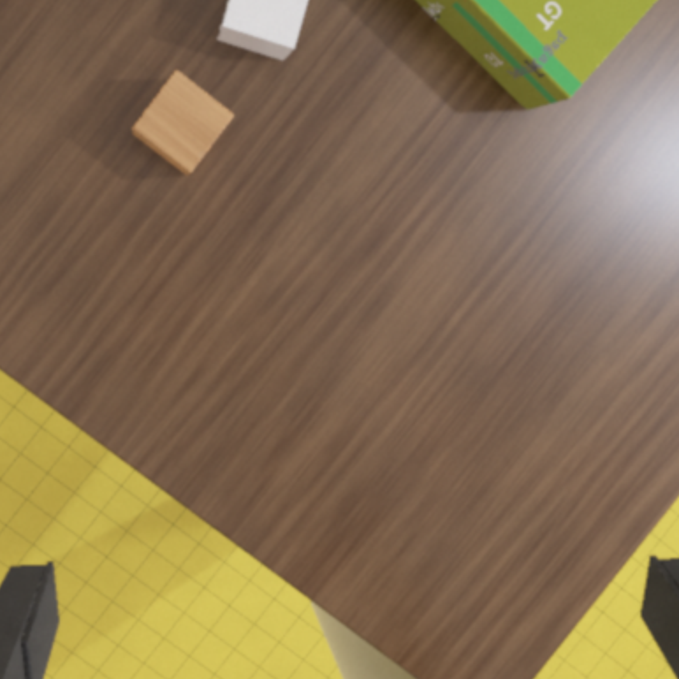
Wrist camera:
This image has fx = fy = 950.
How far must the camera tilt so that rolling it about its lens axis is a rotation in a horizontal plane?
14°
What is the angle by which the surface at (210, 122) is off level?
0°
